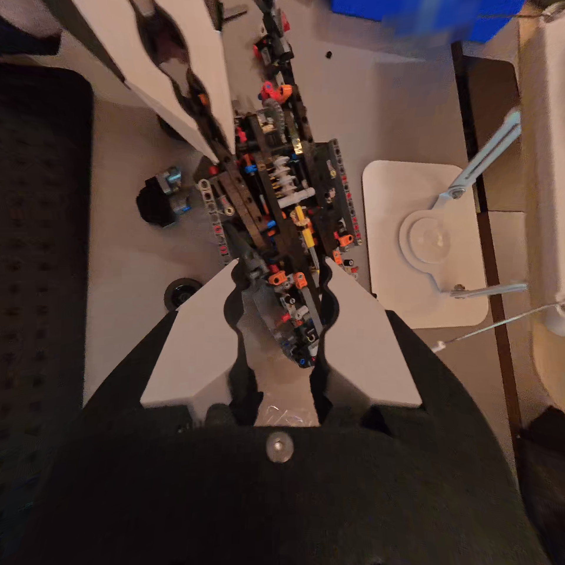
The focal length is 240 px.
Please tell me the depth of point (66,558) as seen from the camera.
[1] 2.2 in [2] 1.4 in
[2] 1.4 in
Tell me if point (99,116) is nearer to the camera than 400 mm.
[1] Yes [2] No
[1] Yes
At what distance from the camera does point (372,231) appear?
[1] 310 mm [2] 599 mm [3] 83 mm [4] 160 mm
[1] 310 mm
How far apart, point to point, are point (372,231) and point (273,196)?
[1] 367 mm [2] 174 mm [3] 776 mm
[2] 174 mm
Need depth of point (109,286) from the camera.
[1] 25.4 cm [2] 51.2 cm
[1] 25.4 cm
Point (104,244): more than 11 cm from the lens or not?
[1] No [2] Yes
[2] Yes
